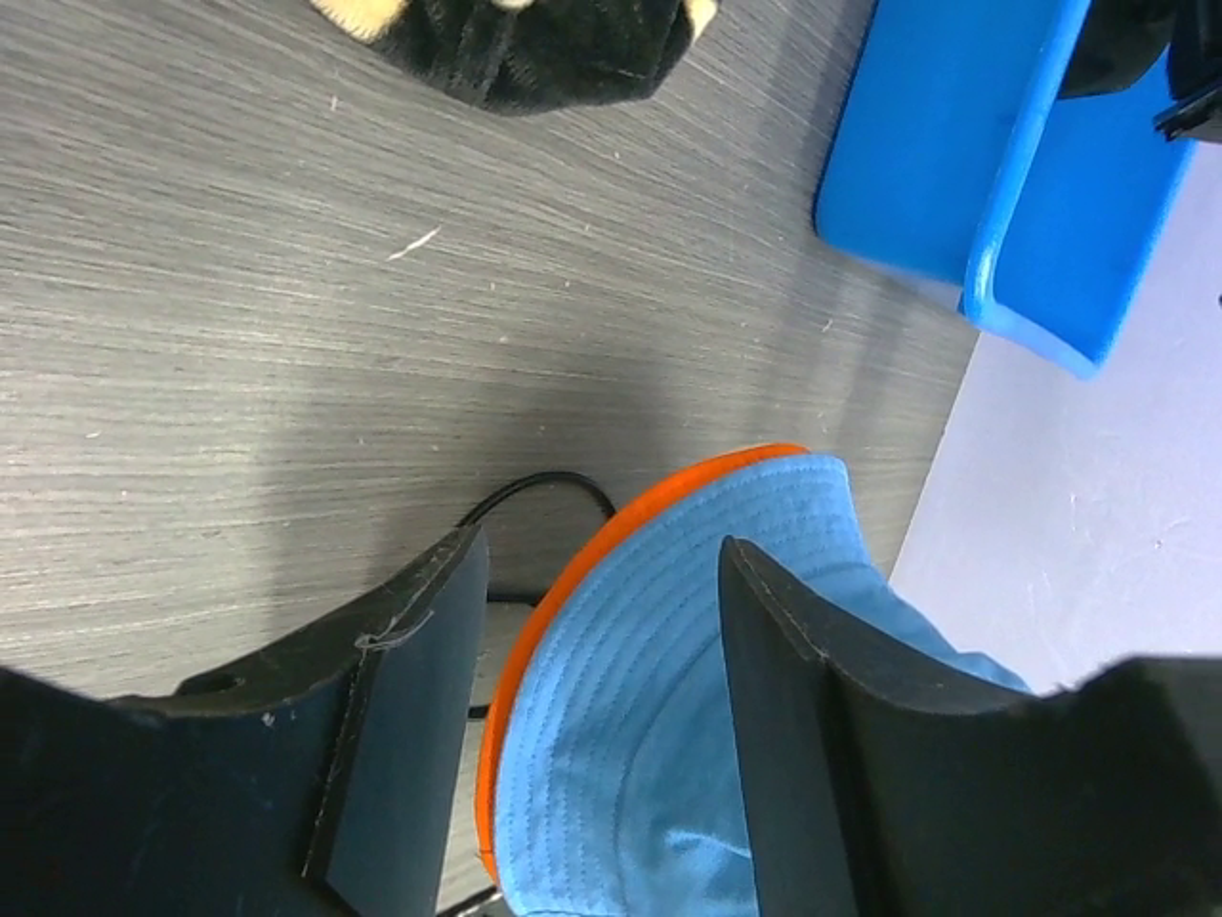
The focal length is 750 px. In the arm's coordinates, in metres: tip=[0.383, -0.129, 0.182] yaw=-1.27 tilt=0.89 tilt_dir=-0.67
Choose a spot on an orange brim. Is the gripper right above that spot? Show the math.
Orange brim: pixel (680, 486)
Spot straight below the gripper: (255, 362)
Gap right in the picture ≈ 0.125 m
Gap up in the picture ≈ -0.059 m
Picture right, in the arm's axes = (cos(yaw), sin(yaw)) = (cos(-1.27), sin(-1.27)) = (0.296, -0.955)
Picture up, in the arm's axes = (-sin(yaw), cos(yaw)) = (0.955, 0.296)
Move = gap right × picture right + gap up × picture up = 0.125 × (0.296, -0.955) + (-0.059) × (0.955, 0.296) = (-0.019, -0.137) m
Target = tip + move = (0.383, -0.129) + (-0.019, -0.137) = (0.364, -0.266) m
Distance to move = √((-0.019)² + (-0.137)²) = 0.138 m
Lined up (within 0.02 m)? 0.138 ≥ 0.02, so no
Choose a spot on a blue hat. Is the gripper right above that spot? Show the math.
Blue hat: pixel (608, 797)
Spot straight below the gripper: (255, 362)
Gap right in the picture ≈ 0.046 m
Gap up in the picture ≈ -0.141 m
Picture right, in the arm's axes = (cos(yaw), sin(yaw)) = (cos(-1.27), sin(-1.27)) = (0.296, -0.955)
Picture up, in the arm's axes = (-sin(yaw), cos(yaw)) = (0.955, 0.296)
Move = gap right × picture right + gap up × picture up = 0.046 × (0.296, -0.955) + (-0.141) × (0.955, 0.296) = (-0.121, -0.086) m
Target = tip + move = (0.383, -0.129) + (-0.121, -0.086) = (0.262, -0.215) m
Distance to move = √((-0.121)² + (-0.086)²) = 0.148 m
Lined up (within 0.02 m)? 0.148 ≥ 0.02, so no
